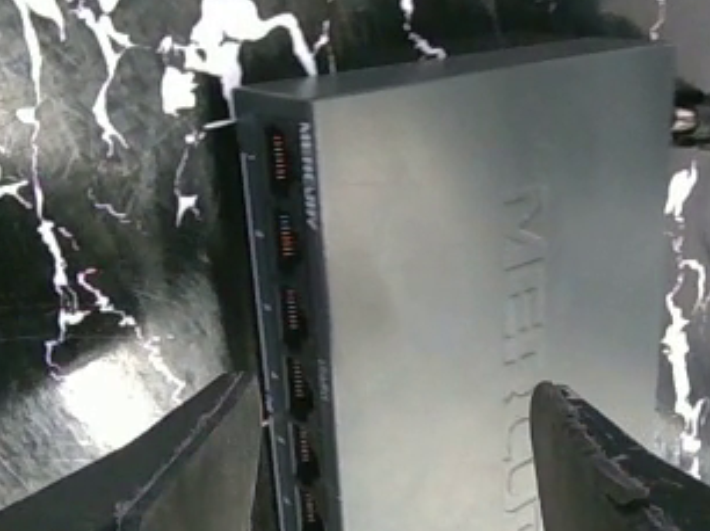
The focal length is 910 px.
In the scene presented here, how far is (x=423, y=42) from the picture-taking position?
18.8 centimetres

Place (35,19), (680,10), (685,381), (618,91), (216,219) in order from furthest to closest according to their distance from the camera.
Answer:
(685,381), (680,10), (618,91), (216,219), (35,19)

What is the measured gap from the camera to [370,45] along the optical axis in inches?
7.09

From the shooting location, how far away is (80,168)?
15.1 centimetres

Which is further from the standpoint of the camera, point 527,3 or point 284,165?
point 527,3

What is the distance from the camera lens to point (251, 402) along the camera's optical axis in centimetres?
14.4

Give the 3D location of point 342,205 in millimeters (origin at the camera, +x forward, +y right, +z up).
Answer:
(154, -2, 10)

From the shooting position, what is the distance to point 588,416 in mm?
122

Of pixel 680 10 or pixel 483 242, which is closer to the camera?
pixel 483 242

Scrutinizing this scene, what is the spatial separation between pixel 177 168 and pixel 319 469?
2.45 inches

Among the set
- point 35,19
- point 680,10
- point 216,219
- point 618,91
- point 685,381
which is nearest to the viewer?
point 35,19

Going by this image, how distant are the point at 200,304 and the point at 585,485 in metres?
0.086

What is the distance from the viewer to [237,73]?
16.4 centimetres

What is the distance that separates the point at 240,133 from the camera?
6.44 inches

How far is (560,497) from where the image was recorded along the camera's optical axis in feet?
0.415

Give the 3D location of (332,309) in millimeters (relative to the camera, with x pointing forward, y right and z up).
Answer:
(158, -4, -8)

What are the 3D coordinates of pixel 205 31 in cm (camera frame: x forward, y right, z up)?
(15.8, -2.6, 4.0)

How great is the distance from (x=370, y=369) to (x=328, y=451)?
0.056ft

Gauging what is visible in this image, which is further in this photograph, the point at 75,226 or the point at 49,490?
the point at 75,226

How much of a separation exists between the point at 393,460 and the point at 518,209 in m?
0.056

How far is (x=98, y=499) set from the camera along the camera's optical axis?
0.092m

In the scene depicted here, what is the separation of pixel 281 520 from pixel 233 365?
1.49 inches
